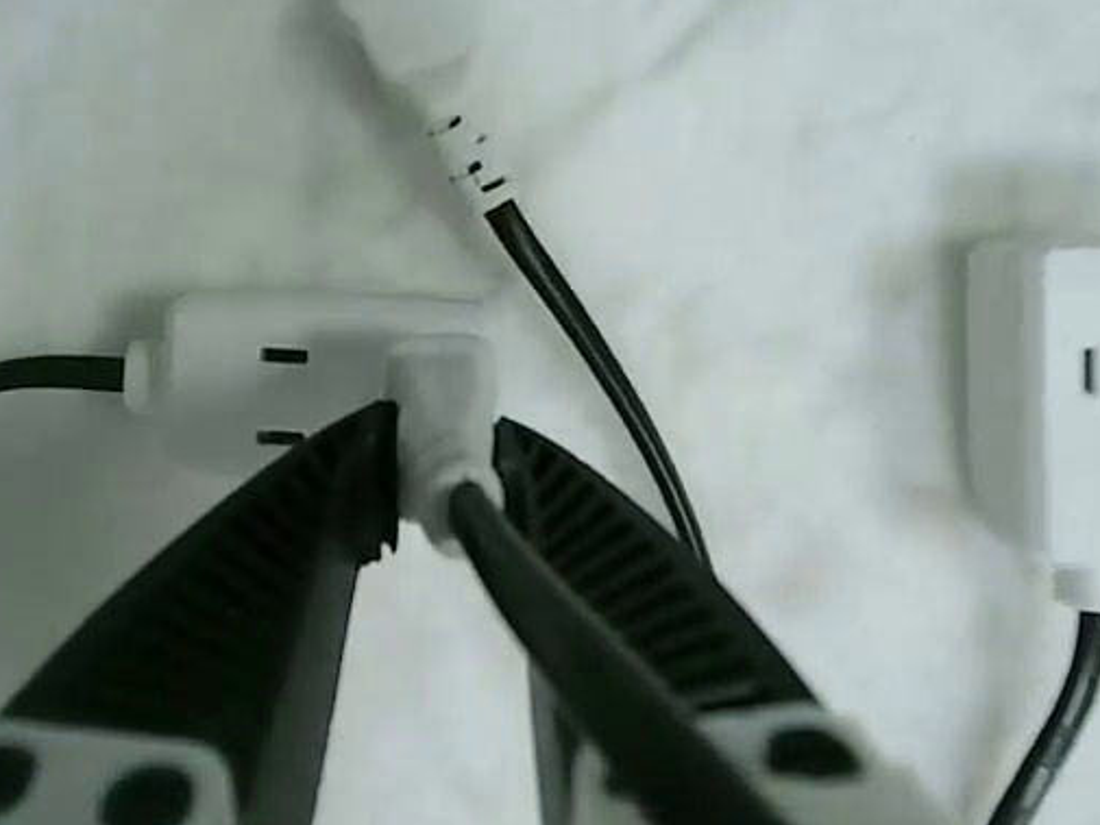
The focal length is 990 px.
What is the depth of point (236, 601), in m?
0.095
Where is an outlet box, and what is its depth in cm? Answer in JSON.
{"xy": [1064, 355], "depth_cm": 14.3}
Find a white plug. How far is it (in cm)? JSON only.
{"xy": [410, 14], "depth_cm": 15.0}
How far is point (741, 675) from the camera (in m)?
0.086
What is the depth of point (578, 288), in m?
0.163
